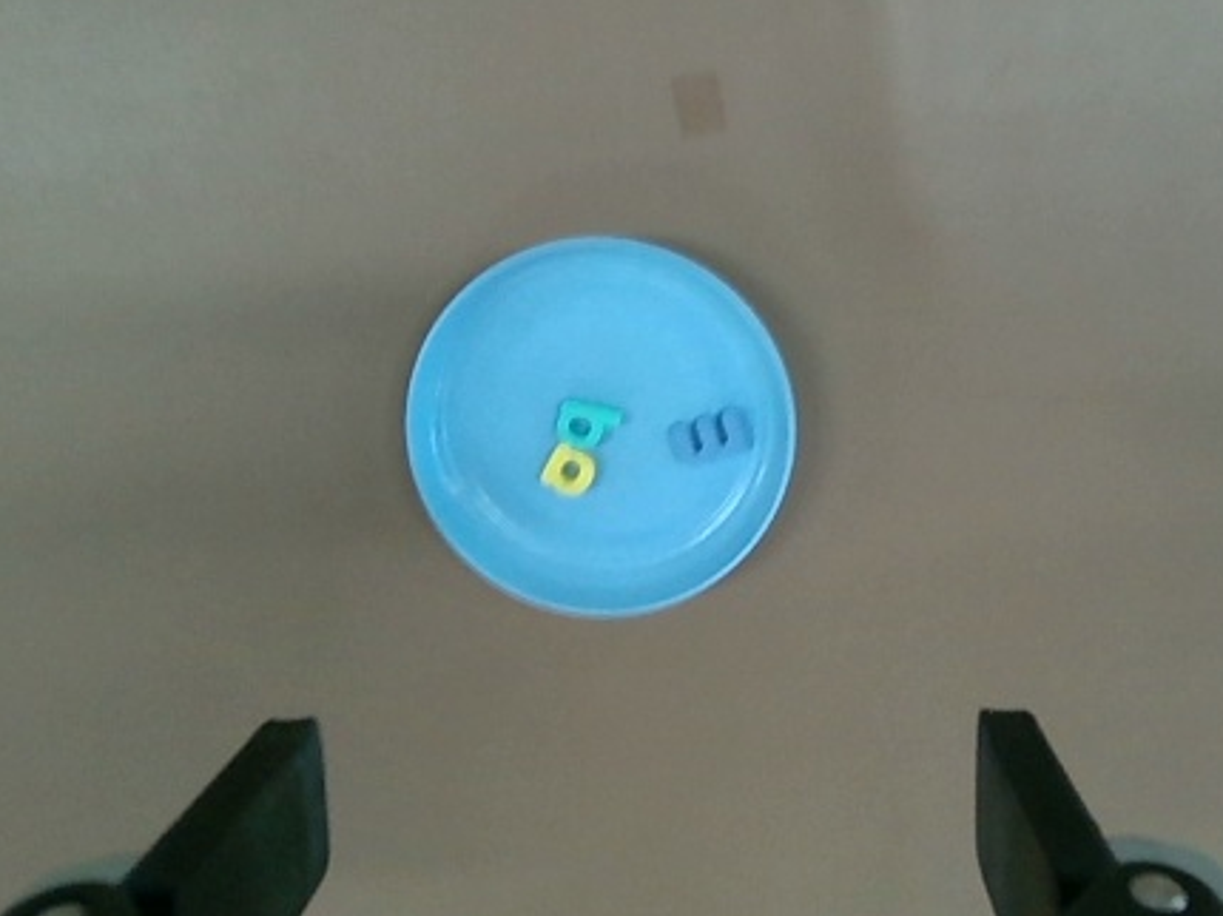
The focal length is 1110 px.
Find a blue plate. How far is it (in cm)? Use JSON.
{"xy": [493, 479], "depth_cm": 58.2}
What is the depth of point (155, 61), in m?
0.556
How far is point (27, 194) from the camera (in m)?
0.569
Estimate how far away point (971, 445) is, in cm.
58.2
